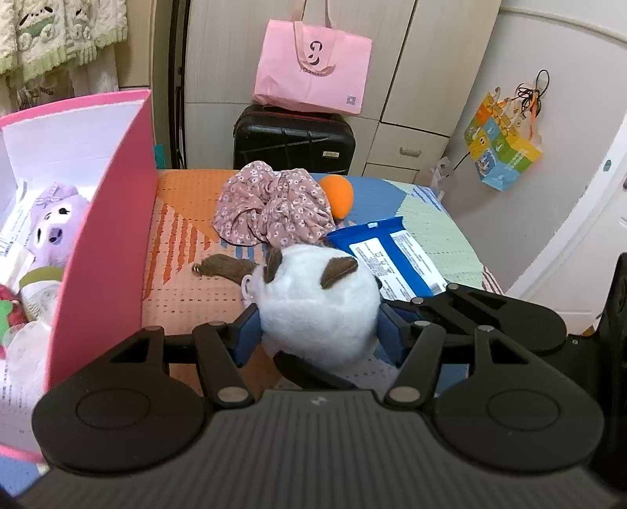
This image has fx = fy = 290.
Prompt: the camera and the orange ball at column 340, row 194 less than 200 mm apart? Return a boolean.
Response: False

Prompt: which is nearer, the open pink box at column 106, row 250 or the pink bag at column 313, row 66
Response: The open pink box

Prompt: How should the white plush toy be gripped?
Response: Gently, around its soft body

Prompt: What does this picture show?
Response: A black gripper is around a white and brown plush toy on a colourful patterned cloth, with a pink-sided box of items on the left and a pink bag on a black case in front of pale cabinets.

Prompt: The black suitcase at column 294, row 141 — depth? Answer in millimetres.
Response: Approximately 775 mm

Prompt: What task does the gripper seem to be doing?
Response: It seems to be picking up a soft toy, perhaps to put it in the pink-sided box.

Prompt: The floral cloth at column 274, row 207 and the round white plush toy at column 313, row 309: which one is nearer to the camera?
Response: The round white plush toy

